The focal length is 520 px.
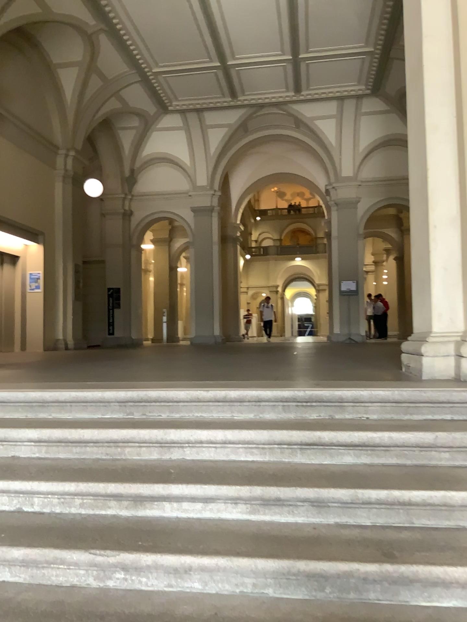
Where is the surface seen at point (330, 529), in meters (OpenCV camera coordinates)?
(0.36, 0.82, 1.90)

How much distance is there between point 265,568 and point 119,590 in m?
0.50

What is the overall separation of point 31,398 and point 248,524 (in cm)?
140

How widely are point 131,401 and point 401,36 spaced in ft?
10.7

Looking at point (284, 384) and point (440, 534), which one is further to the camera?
point (284, 384)

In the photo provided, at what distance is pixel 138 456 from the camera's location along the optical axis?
2.33 metres

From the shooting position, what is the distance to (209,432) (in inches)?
99.1

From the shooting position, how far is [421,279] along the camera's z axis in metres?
3.21

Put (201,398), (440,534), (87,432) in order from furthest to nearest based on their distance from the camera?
(201,398) → (87,432) → (440,534)

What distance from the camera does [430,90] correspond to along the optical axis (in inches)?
128

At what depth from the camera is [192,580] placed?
5.75 ft

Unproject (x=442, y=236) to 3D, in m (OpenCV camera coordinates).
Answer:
(1.29, -0.42, 3.19)

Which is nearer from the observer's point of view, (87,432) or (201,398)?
(87,432)

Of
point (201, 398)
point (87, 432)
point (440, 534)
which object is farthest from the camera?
point (201, 398)

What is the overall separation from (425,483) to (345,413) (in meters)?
0.54

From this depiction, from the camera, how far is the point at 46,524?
1.98m

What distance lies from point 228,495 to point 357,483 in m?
0.52

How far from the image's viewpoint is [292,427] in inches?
100.0

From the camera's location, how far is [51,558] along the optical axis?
6.04 ft

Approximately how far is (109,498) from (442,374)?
6.43 ft

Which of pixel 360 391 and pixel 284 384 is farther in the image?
pixel 284 384

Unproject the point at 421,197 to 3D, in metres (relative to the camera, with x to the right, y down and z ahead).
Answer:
(1.17, -0.67, 3.24)

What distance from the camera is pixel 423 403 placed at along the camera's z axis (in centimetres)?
245
